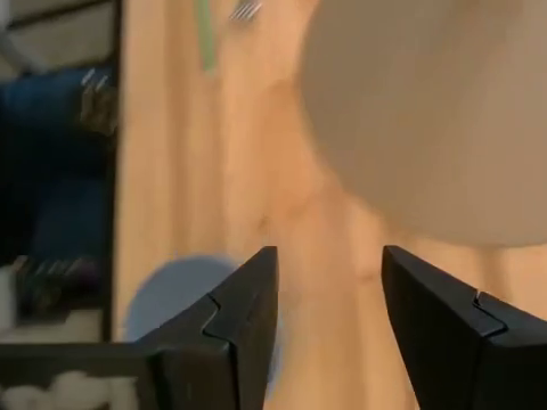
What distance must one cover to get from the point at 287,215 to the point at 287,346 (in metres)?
0.13

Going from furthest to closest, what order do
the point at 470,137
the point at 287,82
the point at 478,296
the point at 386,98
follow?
the point at 287,82, the point at 386,98, the point at 470,137, the point at 478,296

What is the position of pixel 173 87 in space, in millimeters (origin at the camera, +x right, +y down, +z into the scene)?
(-119, -142, 458)

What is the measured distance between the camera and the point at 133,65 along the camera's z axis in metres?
0.48

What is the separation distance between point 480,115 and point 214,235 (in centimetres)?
29.3

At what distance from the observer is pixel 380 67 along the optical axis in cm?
37.7

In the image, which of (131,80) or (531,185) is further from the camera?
(131,80)

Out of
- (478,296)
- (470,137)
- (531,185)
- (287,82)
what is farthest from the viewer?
(287,82)

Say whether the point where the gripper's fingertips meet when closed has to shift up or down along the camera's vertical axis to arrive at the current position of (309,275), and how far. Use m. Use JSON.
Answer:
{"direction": "down", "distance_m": 0.051}

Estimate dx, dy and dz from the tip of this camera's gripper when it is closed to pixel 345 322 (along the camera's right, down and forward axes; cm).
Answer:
(5.0, 9.3, 23.9)

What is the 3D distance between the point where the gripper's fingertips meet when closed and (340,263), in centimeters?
25.7

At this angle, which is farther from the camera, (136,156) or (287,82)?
(136,156)

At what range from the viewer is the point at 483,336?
5.8cm

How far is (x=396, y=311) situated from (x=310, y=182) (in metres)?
0.29

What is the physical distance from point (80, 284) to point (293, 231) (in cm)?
45.5

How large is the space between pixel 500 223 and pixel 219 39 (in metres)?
0.37

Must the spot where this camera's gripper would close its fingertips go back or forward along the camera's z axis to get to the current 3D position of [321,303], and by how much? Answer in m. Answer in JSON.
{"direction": "forward", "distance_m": 0.249}

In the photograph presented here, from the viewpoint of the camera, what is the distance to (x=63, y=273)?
2.184 feet

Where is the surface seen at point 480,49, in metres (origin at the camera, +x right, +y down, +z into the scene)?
(0.203, -0.153, 0.346)

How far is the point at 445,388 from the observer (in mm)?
71

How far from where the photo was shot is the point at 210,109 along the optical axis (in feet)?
1.43

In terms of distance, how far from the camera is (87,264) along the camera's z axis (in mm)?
654

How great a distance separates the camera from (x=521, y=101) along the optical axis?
326 millimetres

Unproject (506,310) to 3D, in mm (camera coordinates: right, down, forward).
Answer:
(43, 20, 65)

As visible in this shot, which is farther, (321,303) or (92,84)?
(92,84)

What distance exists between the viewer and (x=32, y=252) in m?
0.69

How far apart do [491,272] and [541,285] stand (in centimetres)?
4.0
